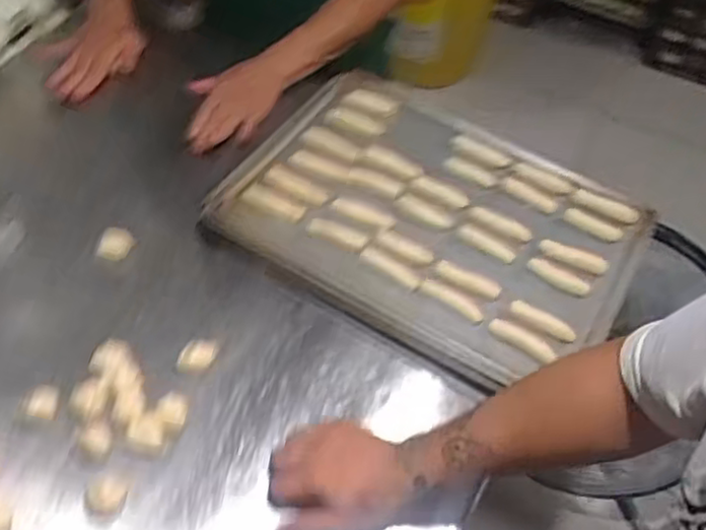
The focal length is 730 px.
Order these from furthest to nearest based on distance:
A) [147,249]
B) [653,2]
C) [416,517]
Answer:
[653,2] → [147,249] → [416,517]

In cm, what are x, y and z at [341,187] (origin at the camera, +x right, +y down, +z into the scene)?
(-1.4, -9.4, 88.0)

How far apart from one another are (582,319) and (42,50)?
870 millimetres

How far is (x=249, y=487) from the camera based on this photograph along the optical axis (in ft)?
2.42

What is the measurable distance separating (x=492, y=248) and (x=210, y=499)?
1.368 ft

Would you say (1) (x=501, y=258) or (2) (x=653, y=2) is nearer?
(1) (x=501, y=258)

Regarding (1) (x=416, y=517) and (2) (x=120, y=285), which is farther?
(2) (x=120, y=285)

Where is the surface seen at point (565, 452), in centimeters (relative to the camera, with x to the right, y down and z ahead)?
(17.1, 15.0, 58.3)

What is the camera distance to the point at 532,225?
87.3 cm

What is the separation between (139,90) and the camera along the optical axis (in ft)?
3.50

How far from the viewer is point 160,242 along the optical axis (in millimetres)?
845

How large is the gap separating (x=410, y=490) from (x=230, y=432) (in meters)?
0.20

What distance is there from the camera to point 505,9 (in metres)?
2.23

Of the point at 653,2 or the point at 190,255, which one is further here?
the point at 653,2

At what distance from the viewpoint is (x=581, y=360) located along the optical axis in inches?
22.58

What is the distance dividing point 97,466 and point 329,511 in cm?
23.8

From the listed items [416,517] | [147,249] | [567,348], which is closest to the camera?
[416,517]

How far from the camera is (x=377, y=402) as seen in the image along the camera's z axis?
31.98 inches

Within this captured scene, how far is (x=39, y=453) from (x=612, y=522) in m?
1.24

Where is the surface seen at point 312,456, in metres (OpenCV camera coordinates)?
(-0.038, 0.180, 0.683)

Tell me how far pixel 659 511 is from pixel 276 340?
3.642ft

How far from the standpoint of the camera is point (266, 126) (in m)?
1.00

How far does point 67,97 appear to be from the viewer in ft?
3.24
